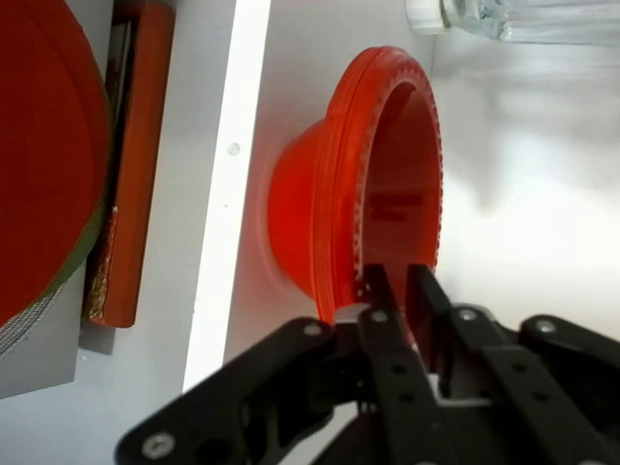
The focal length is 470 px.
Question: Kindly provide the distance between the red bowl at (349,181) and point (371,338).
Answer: 0.066 metres

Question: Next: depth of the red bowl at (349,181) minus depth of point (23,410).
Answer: -0.542 metres

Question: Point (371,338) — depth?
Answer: 0.116 metres

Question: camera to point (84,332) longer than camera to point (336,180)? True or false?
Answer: true

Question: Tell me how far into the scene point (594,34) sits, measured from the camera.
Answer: 0.285 metres

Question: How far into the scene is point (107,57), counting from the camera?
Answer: 0.637 metres

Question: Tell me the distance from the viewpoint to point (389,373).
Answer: 0.095 metres

